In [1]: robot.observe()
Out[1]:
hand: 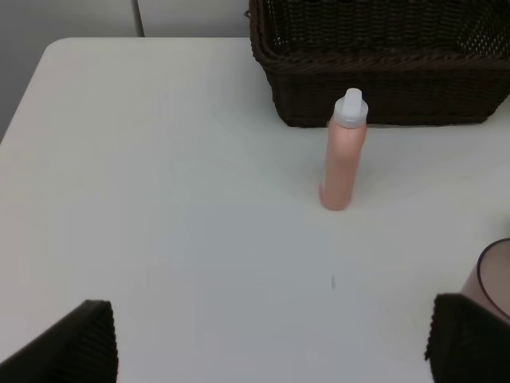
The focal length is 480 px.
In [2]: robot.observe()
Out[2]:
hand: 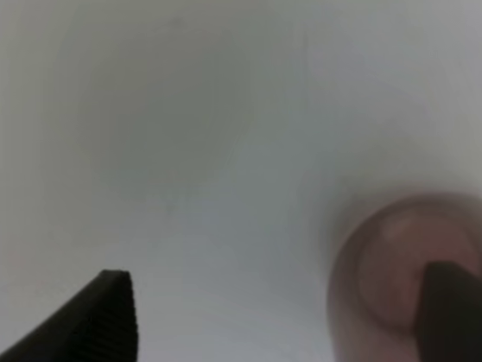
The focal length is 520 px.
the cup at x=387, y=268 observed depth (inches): 6.1
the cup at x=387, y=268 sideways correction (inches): 1.3 to the right
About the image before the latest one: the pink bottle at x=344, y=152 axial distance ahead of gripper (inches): 11.3
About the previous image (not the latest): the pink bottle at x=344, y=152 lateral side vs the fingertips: right
